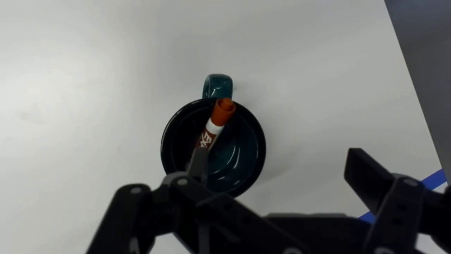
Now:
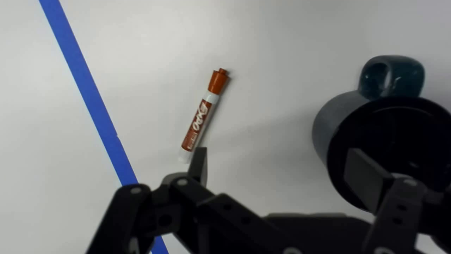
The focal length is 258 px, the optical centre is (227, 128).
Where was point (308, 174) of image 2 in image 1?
hidden
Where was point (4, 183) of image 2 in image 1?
out of view
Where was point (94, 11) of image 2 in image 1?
out of view
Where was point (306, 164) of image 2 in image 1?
hidden
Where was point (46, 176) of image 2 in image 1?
out of view
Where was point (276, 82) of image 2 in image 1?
[143, 104]
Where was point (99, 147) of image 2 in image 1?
out of view
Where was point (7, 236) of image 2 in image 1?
out of view
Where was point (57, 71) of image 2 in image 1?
out of view
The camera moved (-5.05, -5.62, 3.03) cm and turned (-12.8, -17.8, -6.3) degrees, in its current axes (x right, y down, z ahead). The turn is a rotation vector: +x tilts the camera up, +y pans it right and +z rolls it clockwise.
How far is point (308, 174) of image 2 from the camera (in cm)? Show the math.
In image 1: hidden, so can't triangulate
Depth by eye ~ 31.6 cm
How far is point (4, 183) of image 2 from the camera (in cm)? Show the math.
In image 1: out of view, so can't triangulate
Depth by eye ~ 36.7 cm
